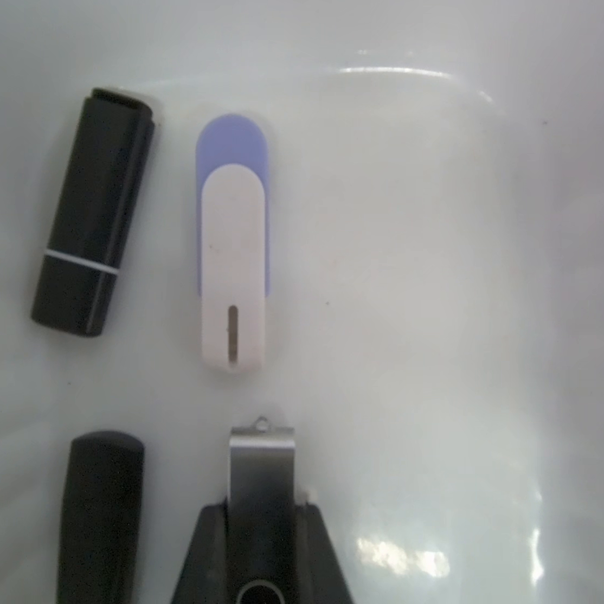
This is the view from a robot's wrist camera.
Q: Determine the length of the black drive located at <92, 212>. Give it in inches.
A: 2 inches, roughly.
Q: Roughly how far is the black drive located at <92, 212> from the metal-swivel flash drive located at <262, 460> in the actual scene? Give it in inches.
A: My estimate is 3 inches.
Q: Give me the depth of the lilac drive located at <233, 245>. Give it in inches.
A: I'd estimate 4 inches.
